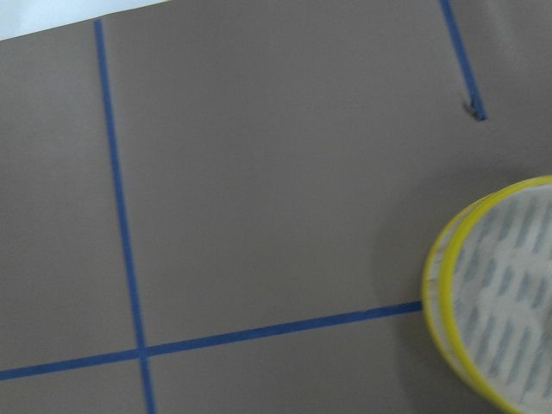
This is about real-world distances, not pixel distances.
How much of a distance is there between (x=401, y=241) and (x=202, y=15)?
13.61 inches

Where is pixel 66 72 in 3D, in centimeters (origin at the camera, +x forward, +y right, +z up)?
(48.3, -25.3, 16.4)

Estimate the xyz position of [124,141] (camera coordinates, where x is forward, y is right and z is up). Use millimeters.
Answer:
(463, -175, 78)

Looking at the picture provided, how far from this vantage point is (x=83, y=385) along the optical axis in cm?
42.9

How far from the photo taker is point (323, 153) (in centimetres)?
43.5

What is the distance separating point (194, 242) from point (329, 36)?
0.907 feet

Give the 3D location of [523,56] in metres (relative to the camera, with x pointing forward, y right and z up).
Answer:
(0.426, 0.264, 0.163)

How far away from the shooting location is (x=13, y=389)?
1.432 ft

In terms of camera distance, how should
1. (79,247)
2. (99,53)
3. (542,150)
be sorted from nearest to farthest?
(542,150) < (79,247) < (99,53)

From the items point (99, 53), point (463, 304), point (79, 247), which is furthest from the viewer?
point (99, 53)

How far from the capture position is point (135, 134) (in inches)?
18.19

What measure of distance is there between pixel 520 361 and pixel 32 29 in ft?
2.149

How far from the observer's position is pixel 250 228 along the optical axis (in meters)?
0.432

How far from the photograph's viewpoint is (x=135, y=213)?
449 mm

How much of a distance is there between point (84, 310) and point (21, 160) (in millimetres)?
194

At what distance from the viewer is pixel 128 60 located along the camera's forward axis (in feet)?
1.562

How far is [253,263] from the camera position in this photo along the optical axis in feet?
1.401

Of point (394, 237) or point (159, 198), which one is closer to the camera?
point (394, 237)

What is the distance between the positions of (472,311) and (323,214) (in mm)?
168

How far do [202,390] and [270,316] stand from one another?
0.341 feet

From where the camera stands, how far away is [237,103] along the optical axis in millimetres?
454

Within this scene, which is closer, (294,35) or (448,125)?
(448,125)
